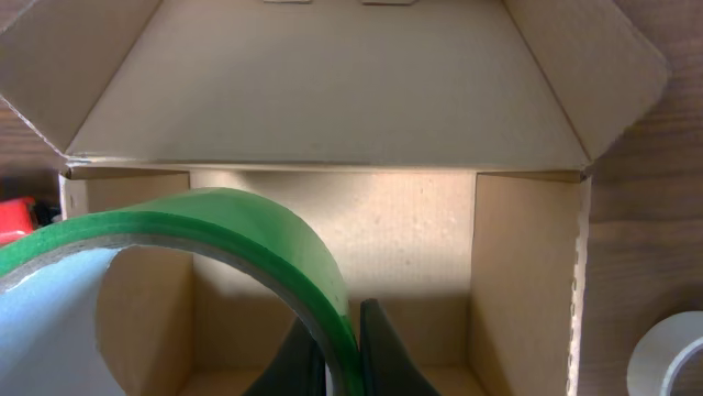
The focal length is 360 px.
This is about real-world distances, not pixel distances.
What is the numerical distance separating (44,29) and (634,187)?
0.317m

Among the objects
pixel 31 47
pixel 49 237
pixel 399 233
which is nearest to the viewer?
pixel 49 237

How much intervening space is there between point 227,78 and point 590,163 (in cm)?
15.0

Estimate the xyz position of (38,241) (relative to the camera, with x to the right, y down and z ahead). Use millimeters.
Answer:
(-59, 9, 68)

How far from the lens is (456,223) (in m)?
0.229

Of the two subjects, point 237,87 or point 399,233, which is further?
point 399,233

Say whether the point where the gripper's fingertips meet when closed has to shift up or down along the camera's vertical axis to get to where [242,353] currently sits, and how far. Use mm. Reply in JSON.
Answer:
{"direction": "down", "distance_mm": 66}

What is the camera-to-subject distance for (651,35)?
0.732ft

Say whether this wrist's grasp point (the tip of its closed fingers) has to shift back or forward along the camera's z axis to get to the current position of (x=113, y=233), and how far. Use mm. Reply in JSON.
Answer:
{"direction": "back", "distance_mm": 27}

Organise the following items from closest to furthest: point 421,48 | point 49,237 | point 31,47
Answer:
point 49,237 < point 31,47 < point 421,48

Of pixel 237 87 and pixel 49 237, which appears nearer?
pixel 49 237

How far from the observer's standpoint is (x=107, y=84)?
15.1cm

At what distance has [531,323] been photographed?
166 mm

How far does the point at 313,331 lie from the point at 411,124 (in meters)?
0.096

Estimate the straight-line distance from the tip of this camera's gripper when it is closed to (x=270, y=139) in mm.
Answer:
77

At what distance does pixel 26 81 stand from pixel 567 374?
225mm

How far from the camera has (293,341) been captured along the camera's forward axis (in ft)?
0.239

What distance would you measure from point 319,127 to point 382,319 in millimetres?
85

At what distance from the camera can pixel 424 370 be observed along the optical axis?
0.234 meters

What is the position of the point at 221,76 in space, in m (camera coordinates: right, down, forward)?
(-0.056, -0.053, 0.158)

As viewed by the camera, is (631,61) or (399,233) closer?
(631,61)

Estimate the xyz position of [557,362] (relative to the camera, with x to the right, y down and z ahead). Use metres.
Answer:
(0.087, 0.069, 0.148)

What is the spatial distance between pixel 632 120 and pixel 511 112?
40 mm

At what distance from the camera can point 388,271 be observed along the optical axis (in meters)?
0.230

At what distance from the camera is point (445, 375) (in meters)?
0.229

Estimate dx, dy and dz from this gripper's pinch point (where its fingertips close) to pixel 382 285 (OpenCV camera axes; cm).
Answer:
(2.3, 2.3, 13.6)

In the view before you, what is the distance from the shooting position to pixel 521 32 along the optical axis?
0.183 meters
